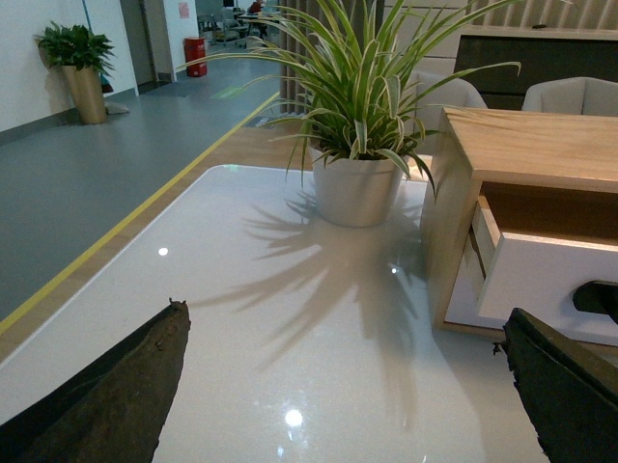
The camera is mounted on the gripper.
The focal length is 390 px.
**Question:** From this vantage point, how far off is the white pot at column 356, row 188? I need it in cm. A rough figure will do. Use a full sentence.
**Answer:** The camera sees the white pot at column 356, row 188 at a depth of 63 cm.

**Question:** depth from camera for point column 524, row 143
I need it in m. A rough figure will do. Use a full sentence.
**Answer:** The distance from the camera to point column 524, row 143 is 0.44 m.

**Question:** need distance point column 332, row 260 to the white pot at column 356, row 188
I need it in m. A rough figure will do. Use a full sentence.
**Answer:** A straight line from point column 332, row 260 to the white pot at column 356, row 188 would be 0.13 m long.

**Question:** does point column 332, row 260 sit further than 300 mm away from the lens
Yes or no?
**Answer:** yes

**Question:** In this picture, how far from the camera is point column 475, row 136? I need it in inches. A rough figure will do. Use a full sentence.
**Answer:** Point column 475, row 136 has a depth from the camera of 18 in.

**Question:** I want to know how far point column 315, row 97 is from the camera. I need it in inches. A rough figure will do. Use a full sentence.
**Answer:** From the lens, point column 315, row 97 is about 24 in away.

